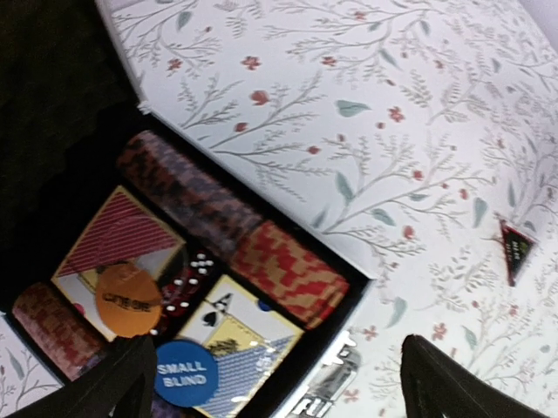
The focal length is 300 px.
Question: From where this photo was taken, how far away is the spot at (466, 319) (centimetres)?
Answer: about 22.1 centimetres

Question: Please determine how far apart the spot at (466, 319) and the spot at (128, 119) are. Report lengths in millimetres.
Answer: about 322 millimetres

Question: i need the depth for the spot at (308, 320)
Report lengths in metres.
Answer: about 0.172 metres

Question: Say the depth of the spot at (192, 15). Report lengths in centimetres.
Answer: about 25.7 centimetres

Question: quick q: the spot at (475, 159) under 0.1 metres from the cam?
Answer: no

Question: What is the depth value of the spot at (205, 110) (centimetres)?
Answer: about 23.5 centimetres

